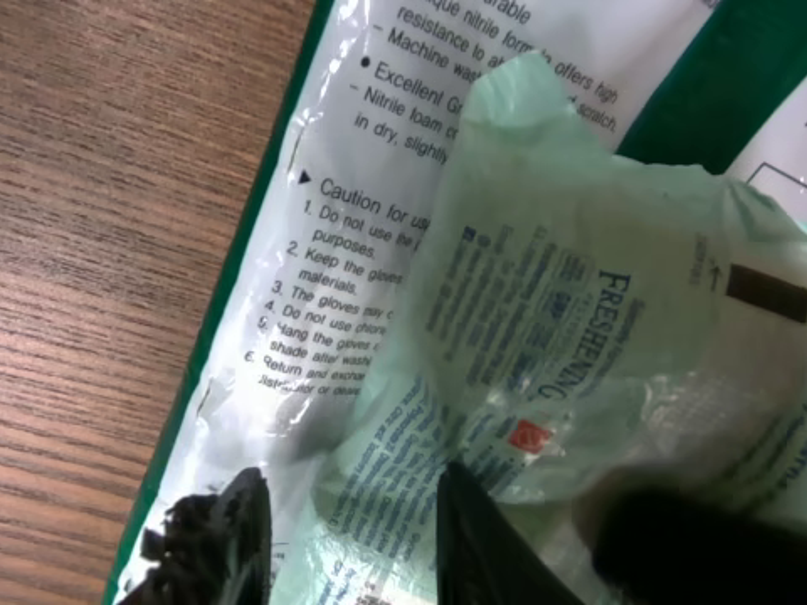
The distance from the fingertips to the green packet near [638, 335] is 5.4 centimetres.
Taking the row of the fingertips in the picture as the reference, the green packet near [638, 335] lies above it.
